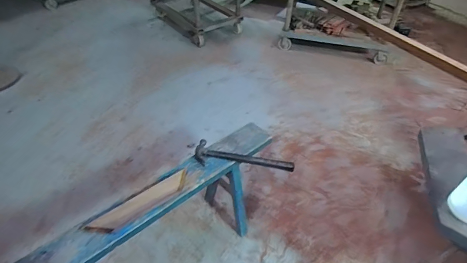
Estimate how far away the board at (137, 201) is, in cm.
106.6
